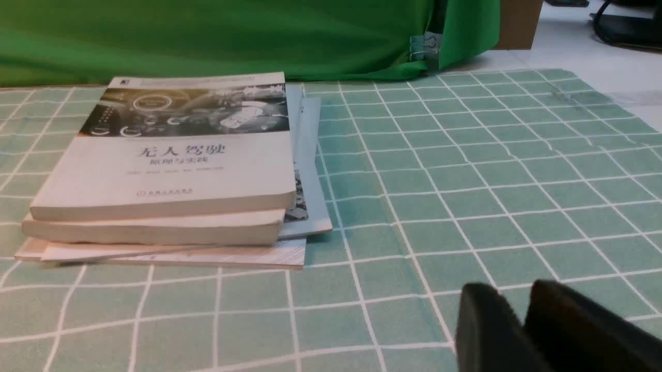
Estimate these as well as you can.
How far from the point at (500, 67) is the books at (165, 171)?
Answer: 442 millimeters.
